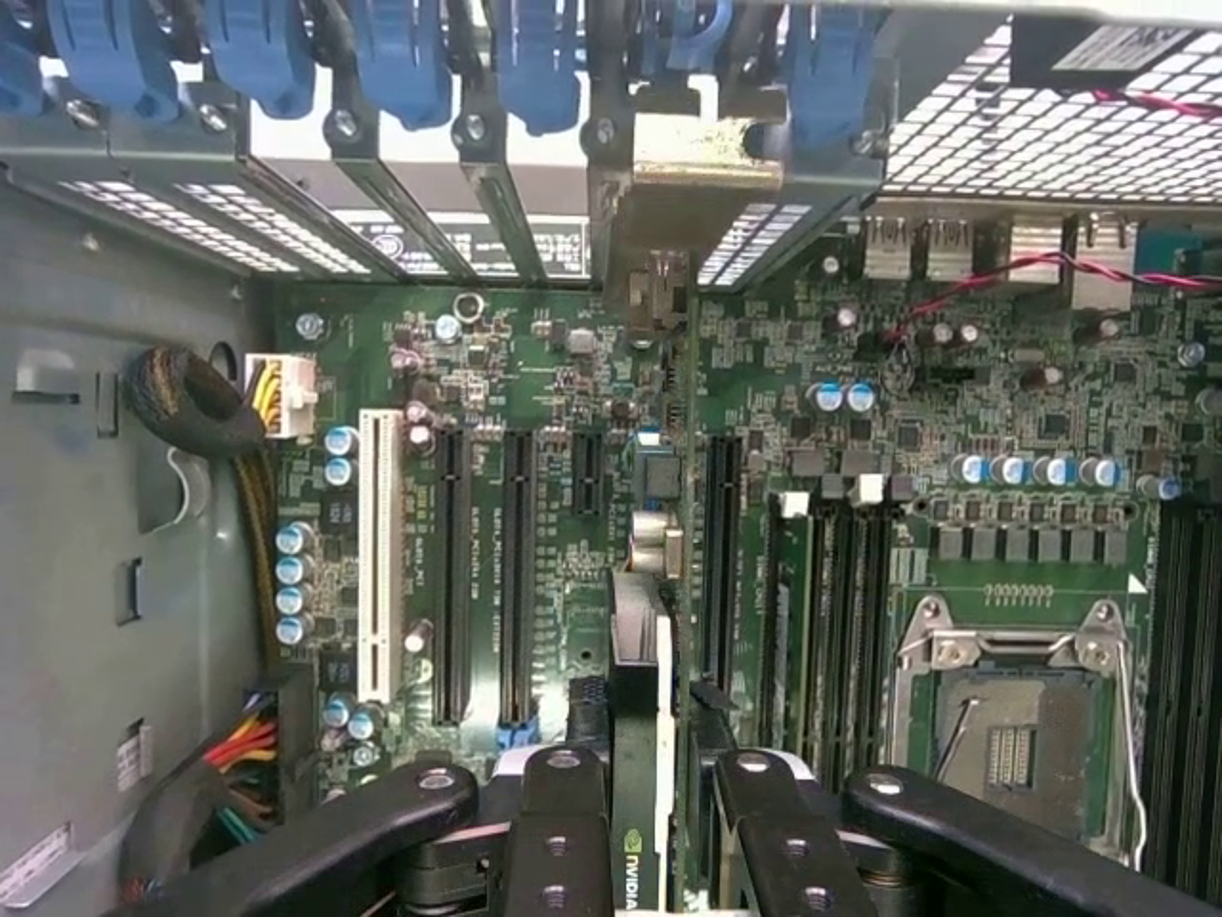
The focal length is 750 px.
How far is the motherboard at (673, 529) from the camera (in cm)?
23.4
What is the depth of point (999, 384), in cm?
23.0
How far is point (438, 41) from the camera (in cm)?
10.5
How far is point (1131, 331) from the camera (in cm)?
23.1
